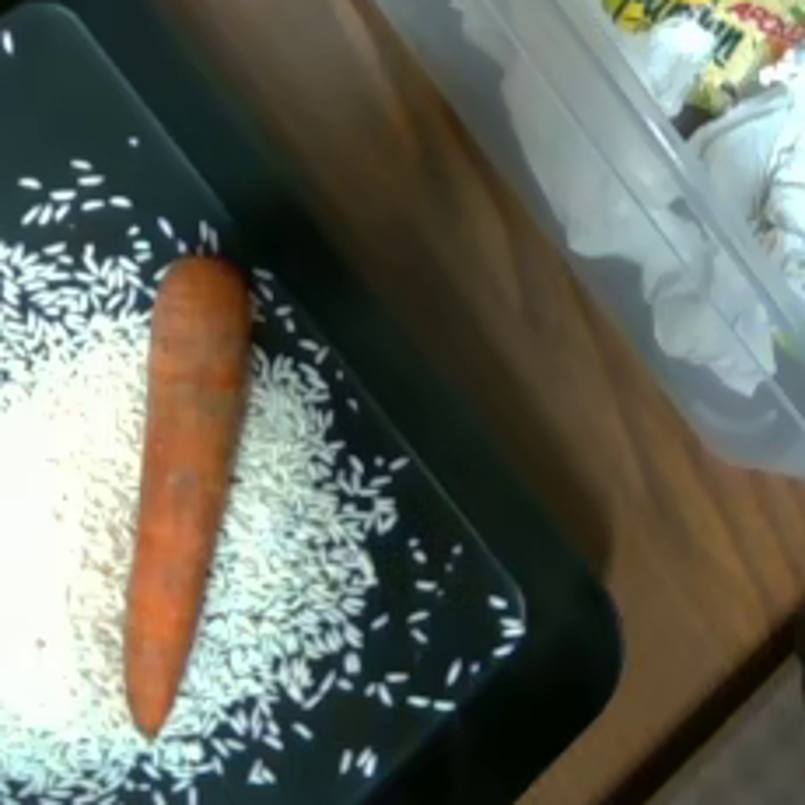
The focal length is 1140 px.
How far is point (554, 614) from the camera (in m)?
0.343
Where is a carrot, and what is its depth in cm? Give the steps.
Position in the image: (201, 316)
Edge pixels: (166, 717), (206, 260)
Apparent size = √((206 − 166)² + (717 − 260)²) = 459 px
Physical size ≈ 12.5 cm
Depth = focal length × physical size ÷ apparent size = 1140 × 12.5 ÷ 459 = 31.0 cm
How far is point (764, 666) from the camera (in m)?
0.374
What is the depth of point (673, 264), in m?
0.307
